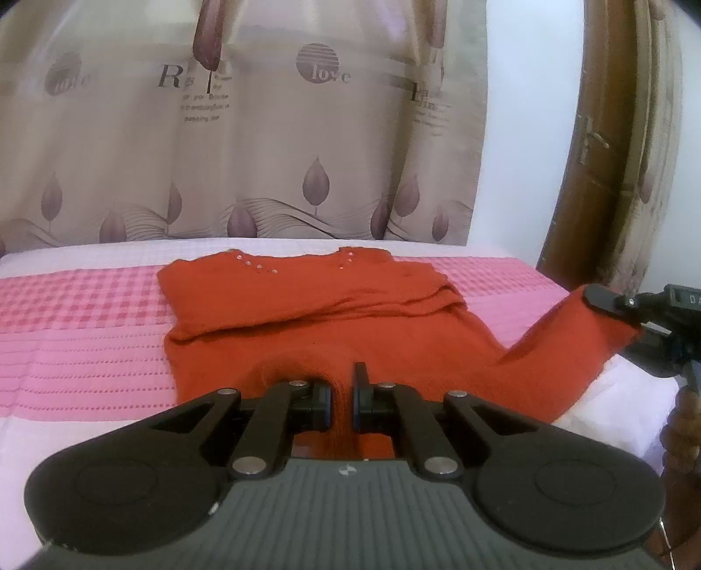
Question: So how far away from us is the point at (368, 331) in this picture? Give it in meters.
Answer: The point at (368, 331) sits about 0.376 m away.

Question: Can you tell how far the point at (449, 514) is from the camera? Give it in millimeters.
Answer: Approximately 45 mm.

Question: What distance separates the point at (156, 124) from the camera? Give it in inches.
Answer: Around 16.5 in.

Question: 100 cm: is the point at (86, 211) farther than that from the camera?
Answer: No

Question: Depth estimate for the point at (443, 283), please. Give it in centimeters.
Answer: I'd estimate 48.6 cm.

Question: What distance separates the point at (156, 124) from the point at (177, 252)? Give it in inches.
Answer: It comes to 8.8 in.

